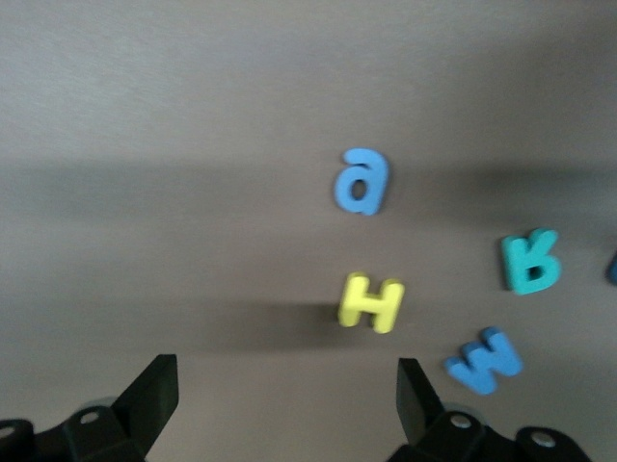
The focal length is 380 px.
[INFO] left or right from the gripper to the blue letter at <369, 168>: Right
[INFO] the blue letter at <369, 168> forward separation from fingertips along the tool axis: 37mm
[INFO] gripper-frame vertical shift to the blue letter at <369, 168>: Up 94mm
